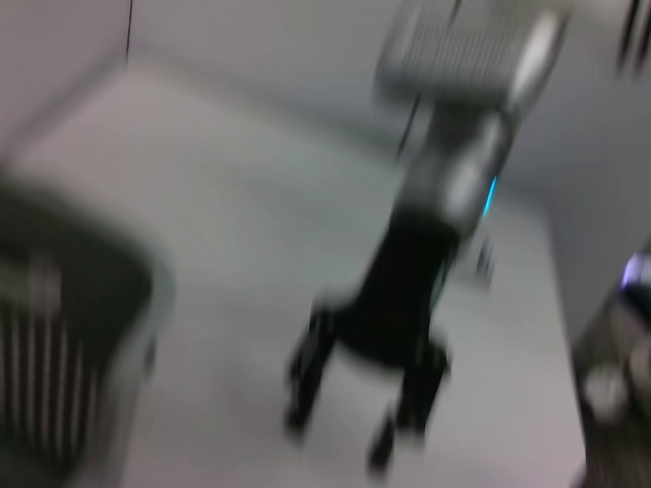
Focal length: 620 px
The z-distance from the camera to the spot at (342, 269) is 65.8 cm.
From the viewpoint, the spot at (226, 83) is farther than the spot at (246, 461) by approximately 37.0 cm.
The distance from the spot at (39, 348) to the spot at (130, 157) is 41.7 cm.
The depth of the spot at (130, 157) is 72.1 cm.
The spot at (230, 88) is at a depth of 82.4 cm.
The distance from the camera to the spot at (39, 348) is 34.1 cm.
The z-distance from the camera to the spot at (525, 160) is 84.1 cm.
